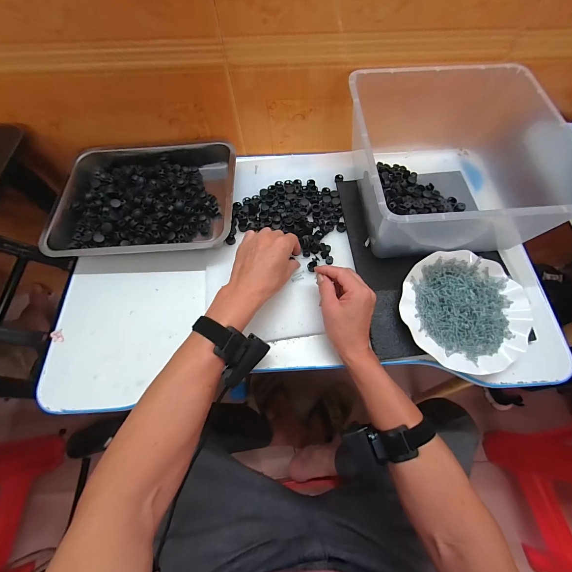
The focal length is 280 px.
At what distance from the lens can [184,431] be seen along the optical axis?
11.34 inches

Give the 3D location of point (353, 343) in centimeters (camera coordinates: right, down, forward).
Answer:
(9.1, 7.6, 36.9)

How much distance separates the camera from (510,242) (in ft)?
1.54

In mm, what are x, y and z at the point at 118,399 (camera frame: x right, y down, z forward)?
(-239, 164, 421)

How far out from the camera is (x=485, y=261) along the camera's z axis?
0.43m

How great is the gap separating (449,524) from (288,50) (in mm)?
648

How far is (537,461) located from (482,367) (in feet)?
2.28

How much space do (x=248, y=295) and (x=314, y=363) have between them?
15.3cm

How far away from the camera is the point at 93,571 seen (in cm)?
20.2

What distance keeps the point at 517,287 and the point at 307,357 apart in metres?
0.34

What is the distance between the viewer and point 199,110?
51.4cm

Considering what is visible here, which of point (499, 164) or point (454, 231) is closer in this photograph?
point (454, 231)

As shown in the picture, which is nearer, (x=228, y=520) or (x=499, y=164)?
(x=228, y=520)

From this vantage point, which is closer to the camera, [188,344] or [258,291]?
[188,344]

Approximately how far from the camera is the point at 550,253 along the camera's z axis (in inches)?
46.82

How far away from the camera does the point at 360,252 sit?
0.48 m

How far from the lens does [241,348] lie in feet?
1.20

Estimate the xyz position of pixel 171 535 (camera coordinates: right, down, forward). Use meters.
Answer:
(-0.176, 0.390, 0.452)

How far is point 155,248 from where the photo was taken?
1.609ft

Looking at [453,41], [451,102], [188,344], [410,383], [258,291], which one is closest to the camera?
[188,344]

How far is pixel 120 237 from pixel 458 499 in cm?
59.8

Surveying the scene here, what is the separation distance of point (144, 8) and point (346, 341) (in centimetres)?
52.5

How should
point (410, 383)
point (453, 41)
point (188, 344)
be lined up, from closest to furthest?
point (188, 344)
point (453, 41)
point (410, 383)
